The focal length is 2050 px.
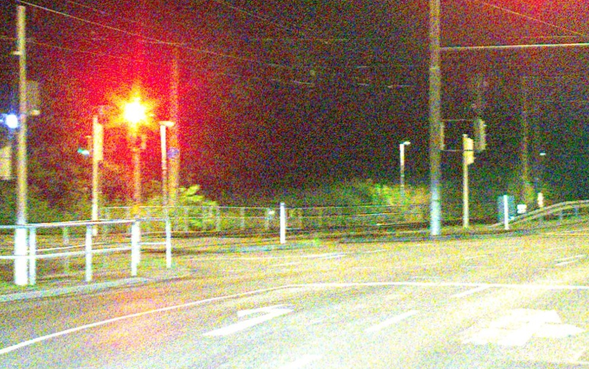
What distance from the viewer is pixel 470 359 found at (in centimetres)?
1768

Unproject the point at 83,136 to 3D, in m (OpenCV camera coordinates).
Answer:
(-7.24, -1.63, 70.44)

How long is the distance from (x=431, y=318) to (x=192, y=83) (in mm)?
57871

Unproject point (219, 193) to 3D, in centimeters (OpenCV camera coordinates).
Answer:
(-289, 35, 7934)

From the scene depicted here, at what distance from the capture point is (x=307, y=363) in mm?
17177

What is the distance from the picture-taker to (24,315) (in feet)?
80.1

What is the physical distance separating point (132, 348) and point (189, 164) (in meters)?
61.3

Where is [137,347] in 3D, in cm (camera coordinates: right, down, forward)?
(-145, 149, 1888)

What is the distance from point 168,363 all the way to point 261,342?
7.23ft

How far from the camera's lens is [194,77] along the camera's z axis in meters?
80.1

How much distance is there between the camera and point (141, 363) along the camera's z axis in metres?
17.3

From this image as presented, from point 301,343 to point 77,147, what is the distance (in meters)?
51.7

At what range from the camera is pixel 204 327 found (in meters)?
21.5

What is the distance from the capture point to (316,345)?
61.7 feet

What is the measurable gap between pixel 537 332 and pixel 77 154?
50.5m

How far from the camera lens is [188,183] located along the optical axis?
263 feet

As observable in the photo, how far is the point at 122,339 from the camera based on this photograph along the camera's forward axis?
19663 millimetres
